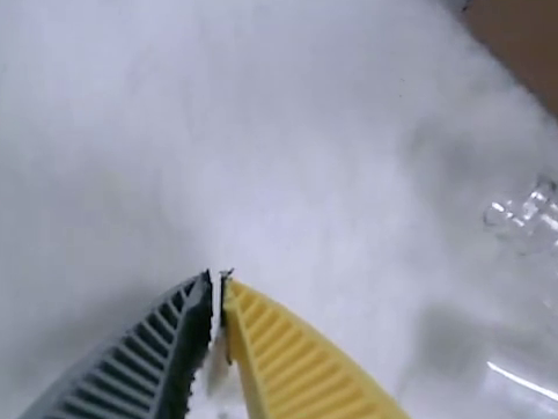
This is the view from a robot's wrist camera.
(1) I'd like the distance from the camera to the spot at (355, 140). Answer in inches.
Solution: ~5.8 in
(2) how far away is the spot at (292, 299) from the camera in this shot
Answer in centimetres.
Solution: ~14.3 cm
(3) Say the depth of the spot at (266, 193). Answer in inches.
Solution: ~5.7 in
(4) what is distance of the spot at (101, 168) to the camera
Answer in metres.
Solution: ~0.140 m
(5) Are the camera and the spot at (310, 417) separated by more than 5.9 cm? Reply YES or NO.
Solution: YES
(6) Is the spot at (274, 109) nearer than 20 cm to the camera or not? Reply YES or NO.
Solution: YES
